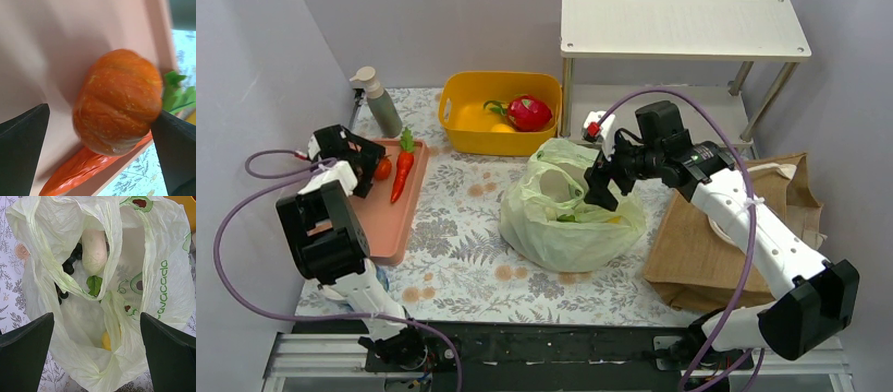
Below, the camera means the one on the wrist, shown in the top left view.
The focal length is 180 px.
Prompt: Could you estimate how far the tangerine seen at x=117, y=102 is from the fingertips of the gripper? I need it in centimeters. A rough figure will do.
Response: 4

